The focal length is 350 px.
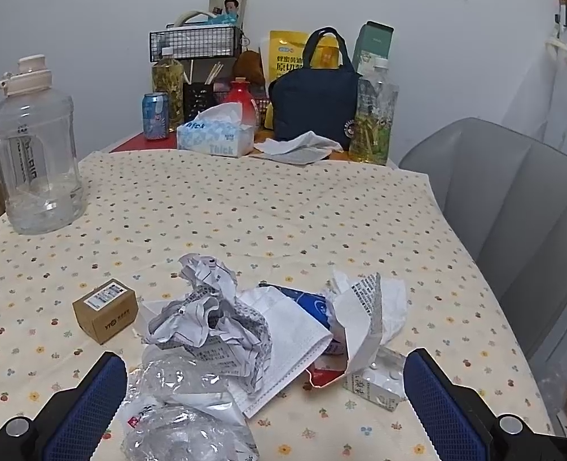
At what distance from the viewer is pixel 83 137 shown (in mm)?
1092

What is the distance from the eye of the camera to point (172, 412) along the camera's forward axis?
16.2 centimetres

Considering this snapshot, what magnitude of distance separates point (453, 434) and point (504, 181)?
702 mm

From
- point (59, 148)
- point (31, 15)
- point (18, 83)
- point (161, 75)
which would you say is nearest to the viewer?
point (18, 83)

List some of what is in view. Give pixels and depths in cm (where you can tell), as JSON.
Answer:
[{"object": "white face mask", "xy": [283, 341], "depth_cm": 20.5}, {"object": "tissue box", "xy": [215, 137], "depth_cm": 64.0}, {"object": "torn white carton", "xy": [368, 313], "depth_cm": 20.4}, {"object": "crumpled clear plastic wrapper", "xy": [187, 446]}, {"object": "flowered tablecloth", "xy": [207, 211], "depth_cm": 45.1}, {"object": "small brown box", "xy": [104, 309], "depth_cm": 23.2}]

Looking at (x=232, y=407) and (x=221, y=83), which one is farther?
(x=221, y=83)

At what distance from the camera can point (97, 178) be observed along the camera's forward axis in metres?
0.538

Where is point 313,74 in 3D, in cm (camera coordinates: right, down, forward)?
(7.1, -35.4, 73.3)

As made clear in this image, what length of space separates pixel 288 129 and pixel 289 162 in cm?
16.6

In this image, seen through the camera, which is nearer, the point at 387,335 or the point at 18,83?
the point at 387,335

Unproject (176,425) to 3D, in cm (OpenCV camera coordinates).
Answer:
(-5.6, 10.3, 15.8)

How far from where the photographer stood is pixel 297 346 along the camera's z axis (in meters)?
0.201

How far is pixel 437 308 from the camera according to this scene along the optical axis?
0.312 m

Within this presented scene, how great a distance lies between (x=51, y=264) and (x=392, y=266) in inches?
14.82

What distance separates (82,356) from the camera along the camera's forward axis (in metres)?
0.220

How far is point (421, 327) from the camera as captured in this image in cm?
28.7

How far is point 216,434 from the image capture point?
0.158 m

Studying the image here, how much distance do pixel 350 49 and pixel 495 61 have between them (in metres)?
0.529
